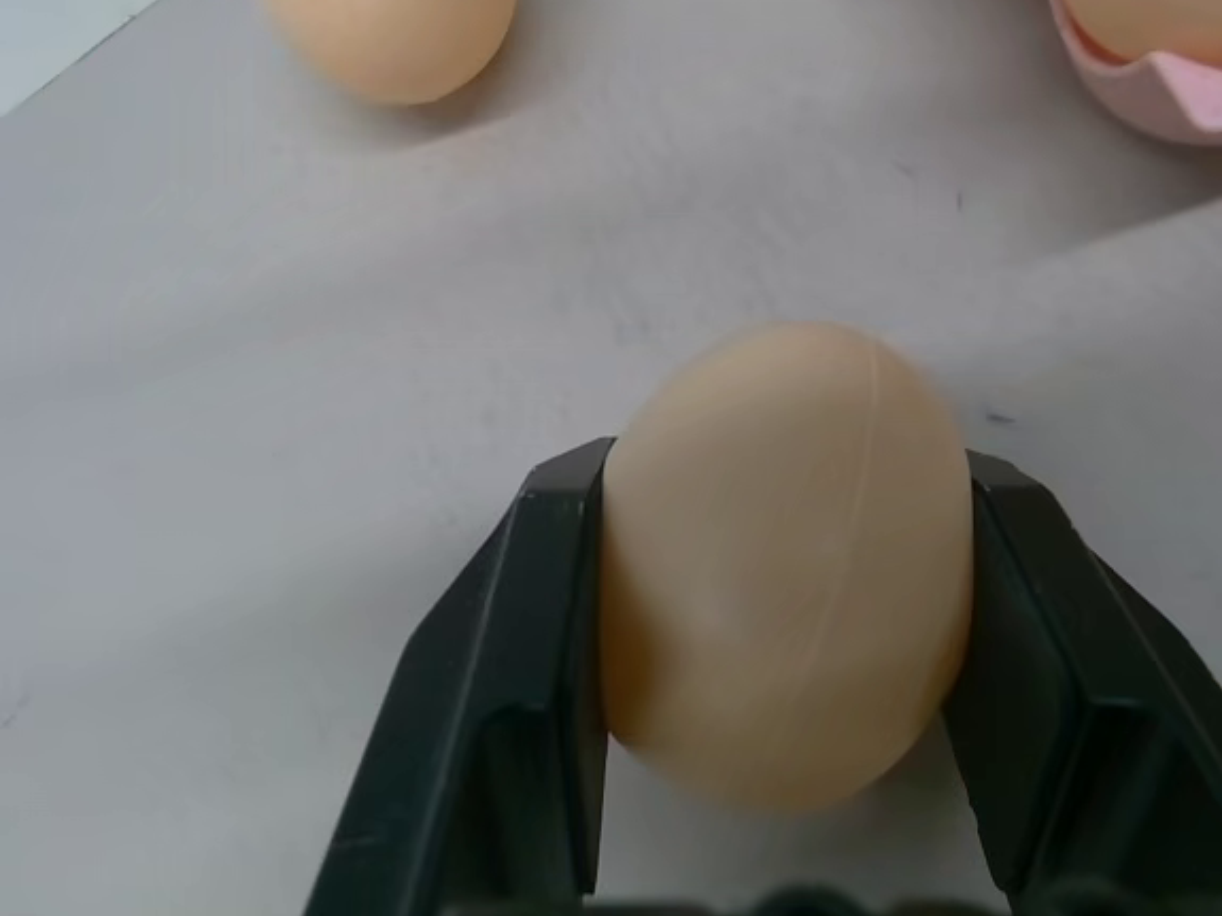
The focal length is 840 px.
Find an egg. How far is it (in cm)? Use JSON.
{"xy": [787, 534], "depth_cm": 7.0}
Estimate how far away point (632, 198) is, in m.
0.120
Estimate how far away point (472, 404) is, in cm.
11.2
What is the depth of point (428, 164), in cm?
12.7
